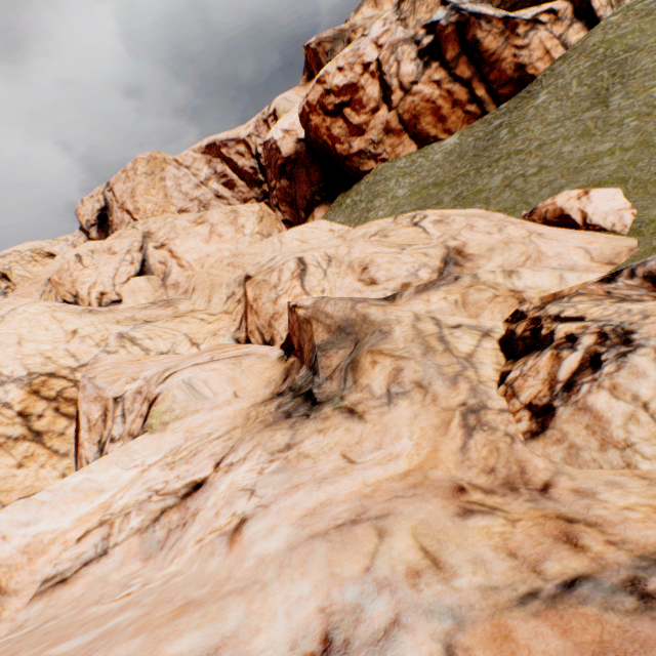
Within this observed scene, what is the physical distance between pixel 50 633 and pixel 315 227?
2149 cm

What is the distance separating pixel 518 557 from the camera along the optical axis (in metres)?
2.65

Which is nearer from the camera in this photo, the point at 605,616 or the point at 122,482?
the point at 605,616

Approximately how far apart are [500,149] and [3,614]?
29.2 m

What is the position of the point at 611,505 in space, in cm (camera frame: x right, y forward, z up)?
(248, 288, -156)

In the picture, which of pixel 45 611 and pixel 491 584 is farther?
pixel 45 611

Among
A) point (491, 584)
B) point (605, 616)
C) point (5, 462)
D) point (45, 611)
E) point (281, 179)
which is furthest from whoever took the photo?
point (281, 179)

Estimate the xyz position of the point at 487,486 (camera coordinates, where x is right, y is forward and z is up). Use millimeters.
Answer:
(1905, 3920, -1893)

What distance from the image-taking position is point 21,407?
12086 millimetres

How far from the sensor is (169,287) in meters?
29.1

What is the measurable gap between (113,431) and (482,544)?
11555 millimetres

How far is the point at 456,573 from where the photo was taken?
106 inches

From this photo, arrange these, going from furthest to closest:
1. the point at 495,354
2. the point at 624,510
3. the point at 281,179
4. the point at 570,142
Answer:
1. the point at 281,179
2. the point at 570,142
3. the point at 495,354
4. the point at 624,510

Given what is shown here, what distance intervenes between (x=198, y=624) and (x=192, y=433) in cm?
623

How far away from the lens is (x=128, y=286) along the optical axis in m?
28.2

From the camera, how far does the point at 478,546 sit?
2.95m

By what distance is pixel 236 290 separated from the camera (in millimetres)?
17938

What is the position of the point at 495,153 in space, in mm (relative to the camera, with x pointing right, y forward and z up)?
(11384, 22281, 11872)

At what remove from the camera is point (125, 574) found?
5289mm

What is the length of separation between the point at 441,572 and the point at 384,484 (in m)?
1.72

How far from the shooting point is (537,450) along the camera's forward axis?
4.12 metres

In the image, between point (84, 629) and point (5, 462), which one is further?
point (5, 462)

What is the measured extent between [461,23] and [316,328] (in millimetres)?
32939
